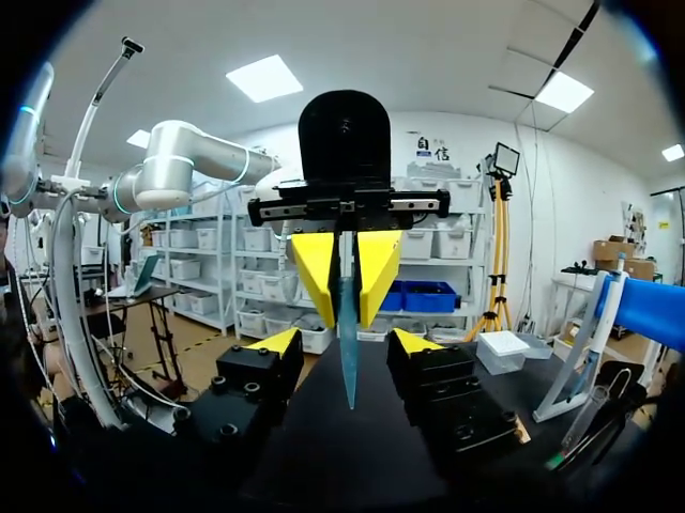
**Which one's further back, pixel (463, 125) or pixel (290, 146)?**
pixel (290, 146)

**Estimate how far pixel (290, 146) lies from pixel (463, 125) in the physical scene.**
6.9 ft

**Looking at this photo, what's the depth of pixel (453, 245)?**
5.2 ft

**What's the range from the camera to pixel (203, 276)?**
9.0 ft

